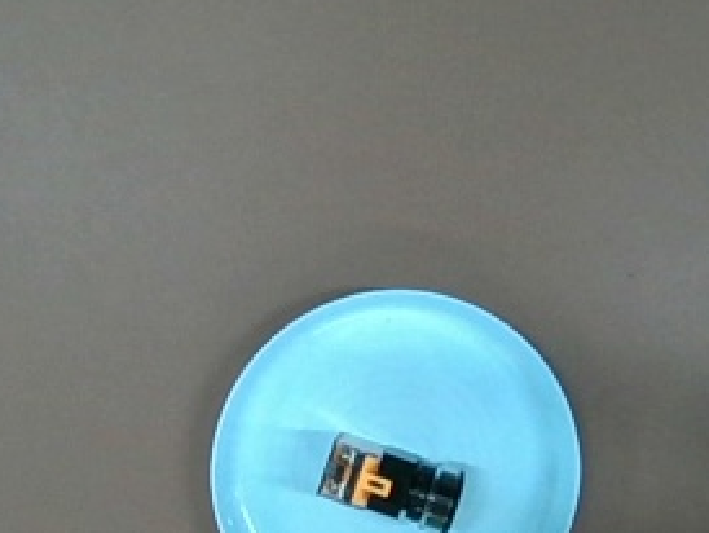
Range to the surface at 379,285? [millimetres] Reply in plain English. It's 515mm away.
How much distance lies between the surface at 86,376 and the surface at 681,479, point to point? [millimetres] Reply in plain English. Estimated: 315mm.
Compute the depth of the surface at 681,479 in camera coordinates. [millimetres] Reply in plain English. That's 527mm.
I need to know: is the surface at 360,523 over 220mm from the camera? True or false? true
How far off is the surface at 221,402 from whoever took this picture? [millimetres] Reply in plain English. Looks like 508mm.
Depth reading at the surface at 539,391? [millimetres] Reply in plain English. Looks like 509mm.
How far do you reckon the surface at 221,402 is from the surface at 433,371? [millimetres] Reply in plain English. Estimated: 110mm.
